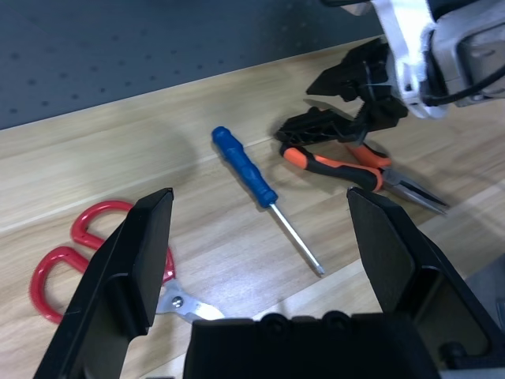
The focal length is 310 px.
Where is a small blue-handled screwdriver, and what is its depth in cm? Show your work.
Position in the image: (230, 148)
Endpoints: (215, 128), (324, 270)
Size in the image = sqrt((324 - 215)^2 + (270 - 128)^2) = 179 px
True size ≈ 15.5 cm
Depth = focal length * true size / size in the image = 310 * 15.5 / 179 = 26.8 cm
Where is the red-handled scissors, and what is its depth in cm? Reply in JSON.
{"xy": [65, 254], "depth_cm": 22.2}
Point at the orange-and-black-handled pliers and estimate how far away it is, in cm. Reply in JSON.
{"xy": [374, 175], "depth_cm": 27.8}
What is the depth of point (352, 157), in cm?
30.8
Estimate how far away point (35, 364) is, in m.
0.191
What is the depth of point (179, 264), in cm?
23.6
